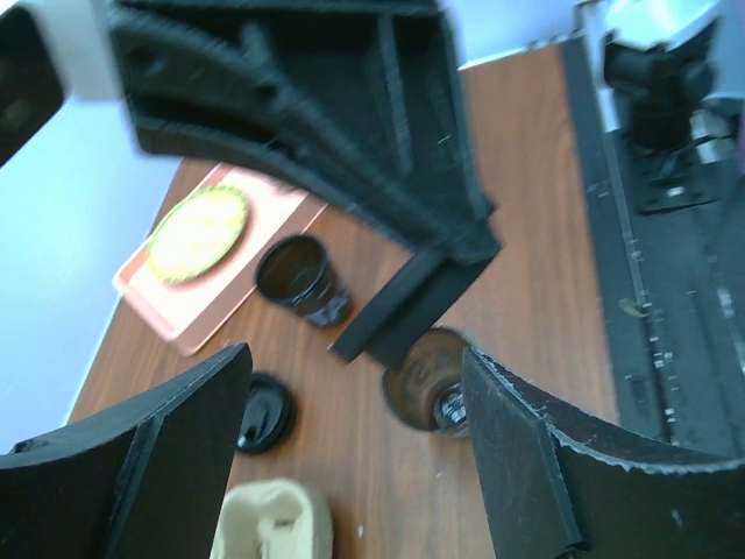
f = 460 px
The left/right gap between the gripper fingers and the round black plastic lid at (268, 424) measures 11 cm to the left.
